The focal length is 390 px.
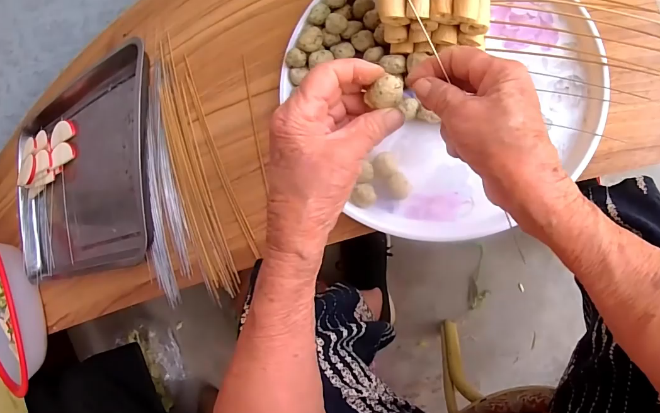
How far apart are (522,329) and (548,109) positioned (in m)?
0.472

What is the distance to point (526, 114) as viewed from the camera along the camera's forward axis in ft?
0.622

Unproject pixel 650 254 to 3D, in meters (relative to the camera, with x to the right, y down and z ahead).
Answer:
(0.184, 0.023, 0.168)

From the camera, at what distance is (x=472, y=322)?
673mm

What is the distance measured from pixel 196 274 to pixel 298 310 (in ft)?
1.017

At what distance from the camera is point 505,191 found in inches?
7.71

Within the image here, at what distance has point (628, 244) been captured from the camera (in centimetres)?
17.1

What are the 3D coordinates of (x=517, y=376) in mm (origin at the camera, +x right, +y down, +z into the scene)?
(356, 335, 644)

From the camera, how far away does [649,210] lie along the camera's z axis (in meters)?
0.259

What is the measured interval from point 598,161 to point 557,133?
0.057m

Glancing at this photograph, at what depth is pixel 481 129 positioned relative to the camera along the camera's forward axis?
0.195 metres

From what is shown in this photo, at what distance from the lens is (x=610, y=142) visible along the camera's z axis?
33.4 cm

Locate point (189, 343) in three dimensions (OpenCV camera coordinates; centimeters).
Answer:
(-37.9, 32.5, 91.1)

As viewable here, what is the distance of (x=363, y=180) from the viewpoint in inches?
16.10

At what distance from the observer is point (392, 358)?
0.733m

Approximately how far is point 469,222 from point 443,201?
0.116 ft

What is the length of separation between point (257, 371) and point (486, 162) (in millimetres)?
195
